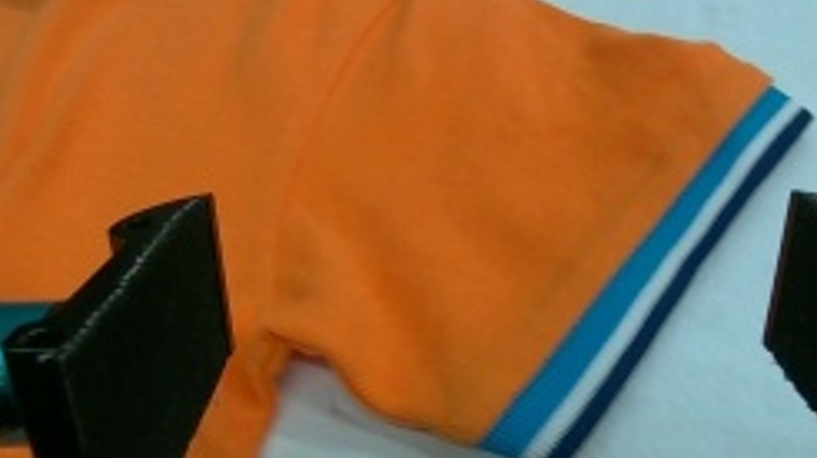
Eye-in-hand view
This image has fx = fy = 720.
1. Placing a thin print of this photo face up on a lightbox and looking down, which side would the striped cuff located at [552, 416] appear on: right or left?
right
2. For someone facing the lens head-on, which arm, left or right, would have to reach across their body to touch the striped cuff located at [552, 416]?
right
